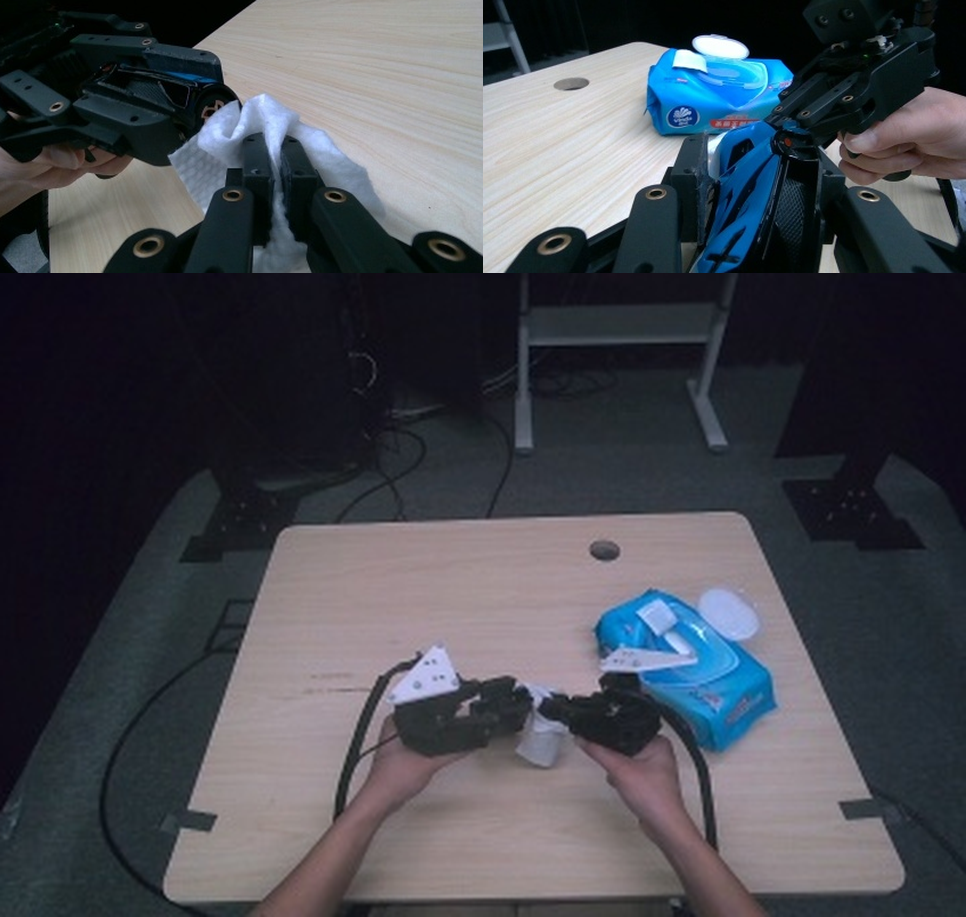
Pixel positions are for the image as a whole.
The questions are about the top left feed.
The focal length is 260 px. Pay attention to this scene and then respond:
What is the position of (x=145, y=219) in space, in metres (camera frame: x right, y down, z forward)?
(-0.089, 0.077, 0.237)

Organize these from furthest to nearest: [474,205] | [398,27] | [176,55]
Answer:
[398,27] > [474,205] > [176,55]

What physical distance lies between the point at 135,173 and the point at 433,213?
27.4 cm

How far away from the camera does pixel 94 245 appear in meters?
0.241

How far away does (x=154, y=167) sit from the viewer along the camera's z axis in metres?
0.284

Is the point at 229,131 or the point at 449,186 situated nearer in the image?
the point at 229,131

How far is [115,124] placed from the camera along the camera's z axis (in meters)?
0.090

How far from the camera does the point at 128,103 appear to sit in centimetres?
9.2

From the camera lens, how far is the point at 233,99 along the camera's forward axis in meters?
0.098

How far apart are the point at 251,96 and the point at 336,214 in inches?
9.92

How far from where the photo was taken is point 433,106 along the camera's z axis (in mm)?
194

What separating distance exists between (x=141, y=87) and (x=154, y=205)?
0.554 ft

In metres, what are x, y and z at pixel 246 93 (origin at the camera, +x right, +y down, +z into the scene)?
(0.006, -0.052, 0.311)

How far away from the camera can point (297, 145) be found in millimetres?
92

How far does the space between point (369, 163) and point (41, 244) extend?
33.7cm

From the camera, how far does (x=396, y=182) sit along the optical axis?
16.7 cm

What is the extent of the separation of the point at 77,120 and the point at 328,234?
9.6 cm

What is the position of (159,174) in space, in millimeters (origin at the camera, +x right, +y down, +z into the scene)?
(-87, 41, 272)

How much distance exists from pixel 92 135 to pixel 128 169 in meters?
0.229

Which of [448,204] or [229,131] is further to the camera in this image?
[448,204]

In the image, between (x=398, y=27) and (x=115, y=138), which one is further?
(x=398, y=27)

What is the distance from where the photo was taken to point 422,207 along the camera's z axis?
0.151 meters

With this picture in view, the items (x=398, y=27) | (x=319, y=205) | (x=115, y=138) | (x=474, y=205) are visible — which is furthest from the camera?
(x=398, y=27)
